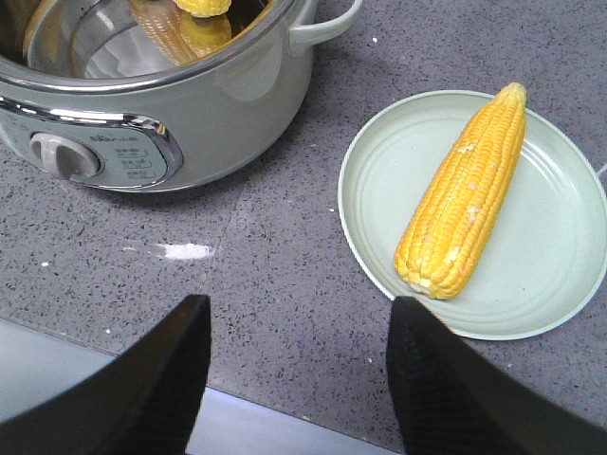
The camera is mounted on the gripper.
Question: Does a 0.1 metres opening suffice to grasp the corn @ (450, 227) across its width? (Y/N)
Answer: Y

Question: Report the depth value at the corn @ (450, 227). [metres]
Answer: 0.312 metres

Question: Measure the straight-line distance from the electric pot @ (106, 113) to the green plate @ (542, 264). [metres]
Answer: 0.310 metres

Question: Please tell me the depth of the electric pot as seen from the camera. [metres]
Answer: 0.259 metres

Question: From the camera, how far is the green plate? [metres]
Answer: 0.346 metres

